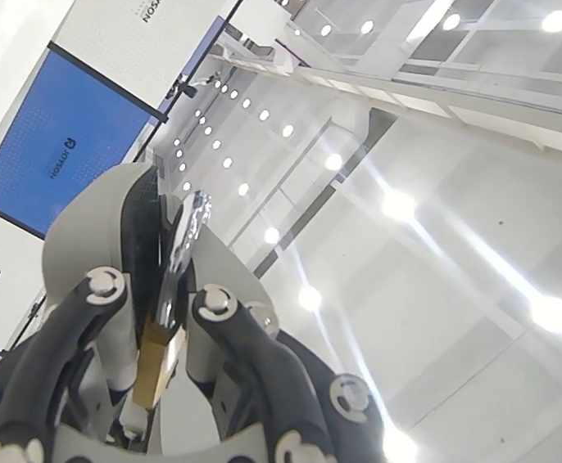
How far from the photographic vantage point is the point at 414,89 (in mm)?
7807

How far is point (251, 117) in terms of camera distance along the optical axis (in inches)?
436.50

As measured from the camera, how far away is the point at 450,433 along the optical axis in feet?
23.20

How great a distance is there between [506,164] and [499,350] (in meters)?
2.98

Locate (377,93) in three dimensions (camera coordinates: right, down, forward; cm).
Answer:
(198.7, -290.3, 883.0)

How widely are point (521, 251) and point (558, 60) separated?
282.8cm

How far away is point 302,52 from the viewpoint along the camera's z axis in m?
9.80

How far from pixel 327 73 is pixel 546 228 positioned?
5248mm

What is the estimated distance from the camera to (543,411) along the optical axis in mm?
6335

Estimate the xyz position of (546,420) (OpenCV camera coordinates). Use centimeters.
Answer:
(355.0, 255.7, 629.3)

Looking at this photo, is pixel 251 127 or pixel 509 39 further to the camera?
pixel 251 127

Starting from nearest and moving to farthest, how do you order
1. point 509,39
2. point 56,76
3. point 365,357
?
1. point 56,76
2. point 509,39
3. point 365,357

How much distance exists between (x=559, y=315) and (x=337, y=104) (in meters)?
5.86

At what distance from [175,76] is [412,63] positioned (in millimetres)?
7093

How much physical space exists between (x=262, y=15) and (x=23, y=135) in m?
7.92

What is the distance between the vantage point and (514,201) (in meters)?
7.25

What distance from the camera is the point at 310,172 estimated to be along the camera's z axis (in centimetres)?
984.0

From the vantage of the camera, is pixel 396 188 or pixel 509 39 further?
pixel 396 188

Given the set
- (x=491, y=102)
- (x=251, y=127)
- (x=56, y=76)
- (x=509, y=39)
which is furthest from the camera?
(x=251, y=127)

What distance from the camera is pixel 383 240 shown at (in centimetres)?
863.1

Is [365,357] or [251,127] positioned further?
[251,127]

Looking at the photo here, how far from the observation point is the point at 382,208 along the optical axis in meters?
8.80

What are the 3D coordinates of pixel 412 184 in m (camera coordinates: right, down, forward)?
(2.512, -0.940, 8.553)
